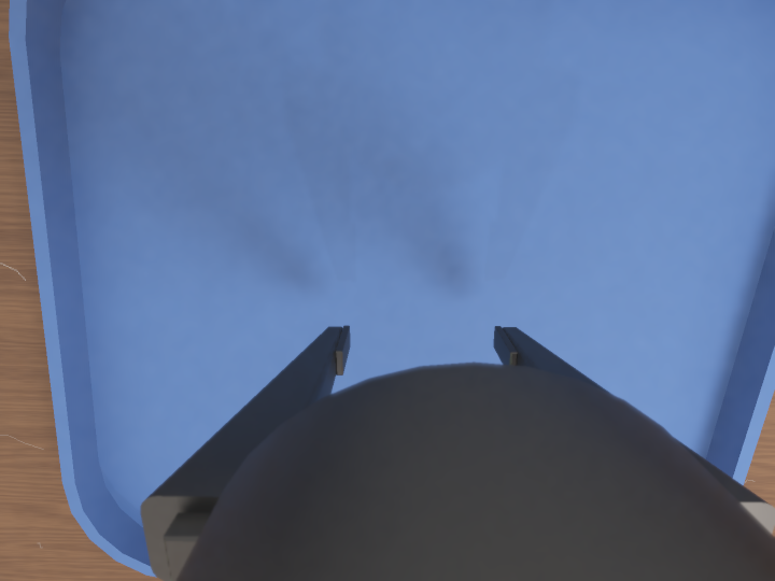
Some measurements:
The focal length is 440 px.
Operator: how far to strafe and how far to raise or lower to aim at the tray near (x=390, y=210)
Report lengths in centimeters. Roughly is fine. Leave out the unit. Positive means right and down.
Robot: (-1, -4)
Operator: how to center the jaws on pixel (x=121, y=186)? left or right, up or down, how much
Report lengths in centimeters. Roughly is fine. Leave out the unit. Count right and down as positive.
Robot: (-12, -5)
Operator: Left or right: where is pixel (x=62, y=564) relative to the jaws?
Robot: left
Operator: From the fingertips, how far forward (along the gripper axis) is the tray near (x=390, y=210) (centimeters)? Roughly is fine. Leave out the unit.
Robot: 3
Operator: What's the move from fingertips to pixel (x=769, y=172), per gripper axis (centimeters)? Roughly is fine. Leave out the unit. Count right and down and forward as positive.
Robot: (14, -6, 3)
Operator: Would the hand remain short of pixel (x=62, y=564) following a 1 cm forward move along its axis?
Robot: yes
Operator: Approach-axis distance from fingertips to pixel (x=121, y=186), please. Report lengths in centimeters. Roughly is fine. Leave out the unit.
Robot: 3
